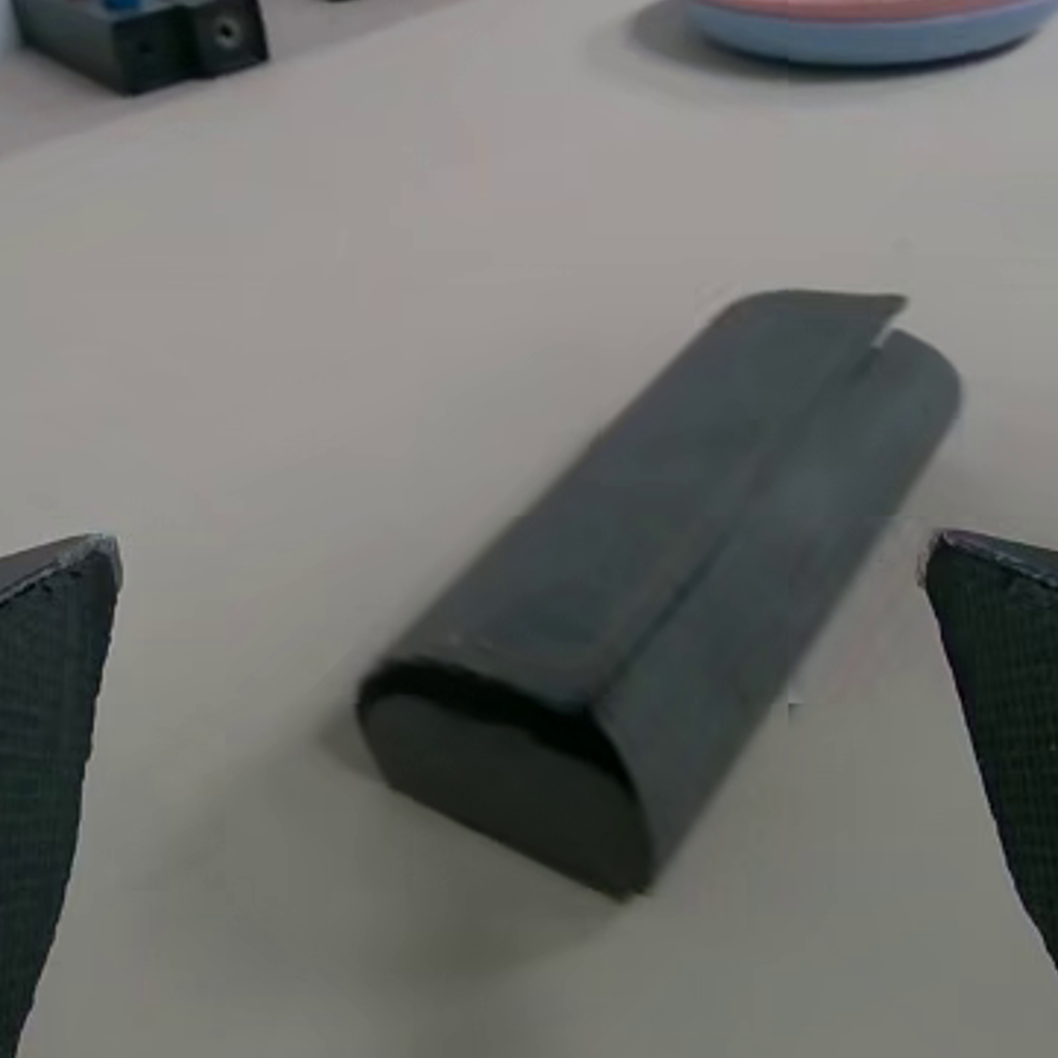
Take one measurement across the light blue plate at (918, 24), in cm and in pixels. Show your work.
Physical size ≈ 14.5 cm
Endpoints: (703, 31), (1045, 21)
Apparent size = √((1045 - 703)² + (31 - 21)²) = 342 px
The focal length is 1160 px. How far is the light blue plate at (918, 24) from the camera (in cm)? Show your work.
Depth = focal length · physical size / apparent size = 1160 · 14.5 / 342 = 49.2 cm
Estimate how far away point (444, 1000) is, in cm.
17.6
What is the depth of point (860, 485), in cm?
24.0
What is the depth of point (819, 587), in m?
0.222
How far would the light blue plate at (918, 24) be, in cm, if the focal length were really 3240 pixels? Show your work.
Depth = focal length · physical size / apparent size = 3240 · 14.5 / 342 = 137.4 cm
